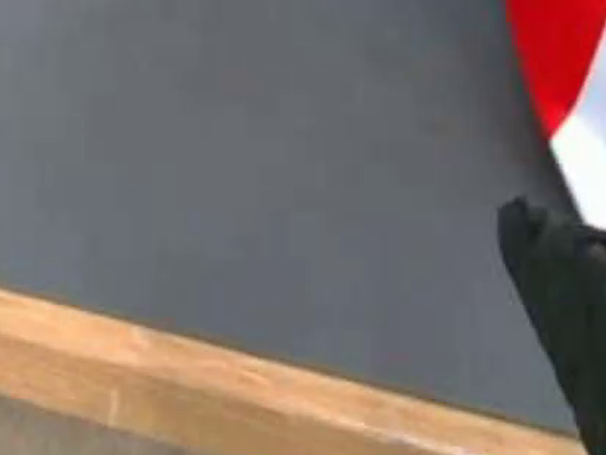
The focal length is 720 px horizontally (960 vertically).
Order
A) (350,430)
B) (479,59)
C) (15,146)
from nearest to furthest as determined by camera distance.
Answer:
(350,430) < (15,146) < (479,59)

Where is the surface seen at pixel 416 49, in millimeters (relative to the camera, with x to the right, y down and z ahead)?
(49, -60, 341)

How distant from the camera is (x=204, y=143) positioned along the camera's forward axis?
0.283 meters

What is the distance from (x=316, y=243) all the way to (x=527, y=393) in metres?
0.075

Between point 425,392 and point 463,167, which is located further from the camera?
point 463,167

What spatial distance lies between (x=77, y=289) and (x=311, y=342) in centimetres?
7.6

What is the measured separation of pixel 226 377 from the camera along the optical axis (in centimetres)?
21.3

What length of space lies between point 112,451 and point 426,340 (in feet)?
3.079

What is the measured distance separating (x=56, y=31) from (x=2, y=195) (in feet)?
0.294

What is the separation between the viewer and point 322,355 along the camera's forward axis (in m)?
0.225

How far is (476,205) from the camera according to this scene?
27.8 cm

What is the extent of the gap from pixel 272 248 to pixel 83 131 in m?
0.086

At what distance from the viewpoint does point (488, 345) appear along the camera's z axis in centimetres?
23.6

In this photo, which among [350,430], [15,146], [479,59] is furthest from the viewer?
[479,59]

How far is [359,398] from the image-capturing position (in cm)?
21.6

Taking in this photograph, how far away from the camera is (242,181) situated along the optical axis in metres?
0.273

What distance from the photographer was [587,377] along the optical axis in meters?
0.119

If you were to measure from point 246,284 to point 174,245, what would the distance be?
2.8 cm

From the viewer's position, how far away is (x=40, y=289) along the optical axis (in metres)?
0.224

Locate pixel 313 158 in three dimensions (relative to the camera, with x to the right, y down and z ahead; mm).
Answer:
(3, -20, 287)

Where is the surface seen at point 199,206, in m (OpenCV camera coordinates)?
(-0.038, -0.005, 0.261)

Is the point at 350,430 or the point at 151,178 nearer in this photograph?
the point at 350,430

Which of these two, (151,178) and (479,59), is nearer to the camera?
(151,178)
